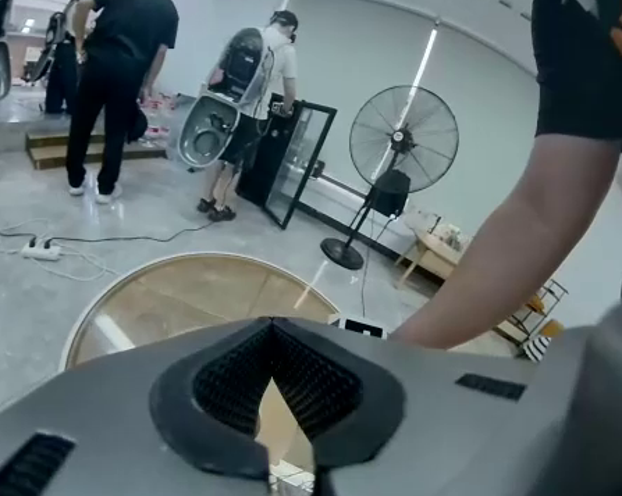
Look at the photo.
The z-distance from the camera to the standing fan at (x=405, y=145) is 1337 millimetres.
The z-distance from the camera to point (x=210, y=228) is 1351 millimetres.
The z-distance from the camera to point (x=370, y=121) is 1324 millimetres.
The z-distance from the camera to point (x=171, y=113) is 1800 millimetres.
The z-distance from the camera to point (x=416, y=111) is 1225 millimetres.
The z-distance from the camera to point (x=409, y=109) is 1235 millimetres.
